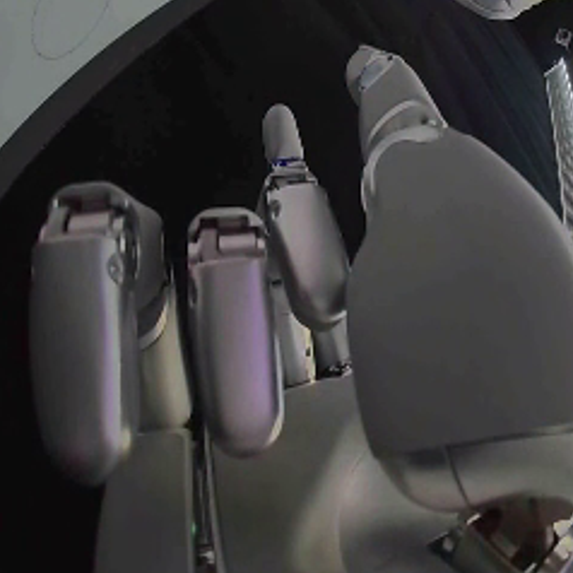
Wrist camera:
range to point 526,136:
138 cm
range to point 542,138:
150 cm
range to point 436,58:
106 cm
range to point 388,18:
94 cm
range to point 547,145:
151 cm
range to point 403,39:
96 cm
